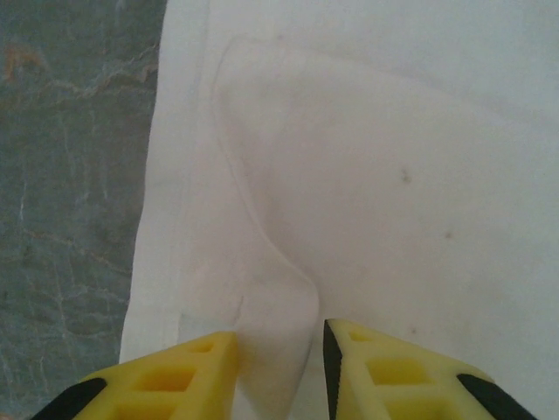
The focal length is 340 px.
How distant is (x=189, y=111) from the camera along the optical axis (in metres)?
0.11

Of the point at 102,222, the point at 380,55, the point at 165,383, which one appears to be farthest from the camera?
the point at 102,222

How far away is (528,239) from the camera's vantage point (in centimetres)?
9.4

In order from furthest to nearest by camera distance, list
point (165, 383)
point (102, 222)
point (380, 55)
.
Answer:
point (102, 222)
point (380, 55)
point (165, 383)

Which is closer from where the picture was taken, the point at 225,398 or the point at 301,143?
the point at 225,398

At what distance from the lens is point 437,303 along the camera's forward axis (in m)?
0.10

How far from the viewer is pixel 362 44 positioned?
97 mm

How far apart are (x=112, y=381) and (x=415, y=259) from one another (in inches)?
3.28

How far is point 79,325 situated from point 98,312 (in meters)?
0.01

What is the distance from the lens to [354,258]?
0.11 m

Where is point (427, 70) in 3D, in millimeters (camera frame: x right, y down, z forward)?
(42, -39, 94)

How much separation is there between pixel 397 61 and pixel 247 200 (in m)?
0.06

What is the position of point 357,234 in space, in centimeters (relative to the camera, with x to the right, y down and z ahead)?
(2.5, 0.7, 10.5)

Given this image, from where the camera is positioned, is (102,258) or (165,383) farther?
(102,258)

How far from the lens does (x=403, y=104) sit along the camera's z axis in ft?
0.32

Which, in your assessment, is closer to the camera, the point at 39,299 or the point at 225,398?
the point at 225,398

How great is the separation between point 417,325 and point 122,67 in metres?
0.13

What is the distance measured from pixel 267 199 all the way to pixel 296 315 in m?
0.04

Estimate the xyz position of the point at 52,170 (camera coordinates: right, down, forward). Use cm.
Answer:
(-8.2, -1.5, 12.6)

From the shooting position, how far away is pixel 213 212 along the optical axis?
0.374 ft

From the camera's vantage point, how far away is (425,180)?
9.8cm

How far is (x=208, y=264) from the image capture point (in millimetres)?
116
